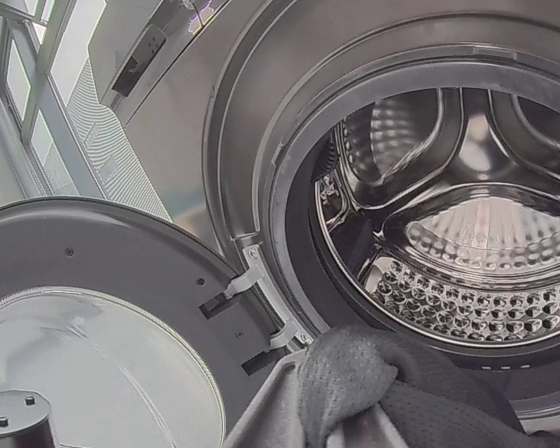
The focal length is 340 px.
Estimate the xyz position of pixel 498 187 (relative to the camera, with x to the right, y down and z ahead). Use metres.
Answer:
(0.313, -0.045, 0.421)

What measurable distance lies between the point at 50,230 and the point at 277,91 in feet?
0.798

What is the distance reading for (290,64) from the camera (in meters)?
0.213

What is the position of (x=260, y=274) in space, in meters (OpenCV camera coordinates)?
(-0.020, 0.053, 0.351)

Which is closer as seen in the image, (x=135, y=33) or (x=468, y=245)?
(x=135, y=33)

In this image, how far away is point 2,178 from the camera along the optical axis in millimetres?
2923

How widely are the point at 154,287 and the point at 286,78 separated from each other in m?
0.223

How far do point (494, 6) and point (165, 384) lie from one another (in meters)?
0.394

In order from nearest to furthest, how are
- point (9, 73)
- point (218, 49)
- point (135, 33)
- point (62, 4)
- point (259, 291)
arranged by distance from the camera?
point (218, 49)
point (135, 33)
point (259, 291)
point (62, 4)
point (9, 73)

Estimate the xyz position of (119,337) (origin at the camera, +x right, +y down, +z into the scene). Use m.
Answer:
(-0.154, 0.111, 0.303)

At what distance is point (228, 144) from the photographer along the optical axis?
0.948 ft

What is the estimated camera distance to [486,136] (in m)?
0.389

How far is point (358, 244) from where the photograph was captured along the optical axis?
0.528 meters

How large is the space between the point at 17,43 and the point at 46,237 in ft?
10.066

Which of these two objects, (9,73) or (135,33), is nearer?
(135,33)

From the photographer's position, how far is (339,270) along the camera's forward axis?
37.5 centimetres

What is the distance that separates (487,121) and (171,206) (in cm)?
41.9

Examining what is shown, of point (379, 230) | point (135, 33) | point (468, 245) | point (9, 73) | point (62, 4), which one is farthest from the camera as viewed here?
point (9, 73)

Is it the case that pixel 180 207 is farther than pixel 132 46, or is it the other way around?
pixel 180 207

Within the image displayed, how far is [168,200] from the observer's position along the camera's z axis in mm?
392

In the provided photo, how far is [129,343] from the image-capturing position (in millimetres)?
305

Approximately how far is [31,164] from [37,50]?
1.429 meters

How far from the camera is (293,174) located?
255 millimetres
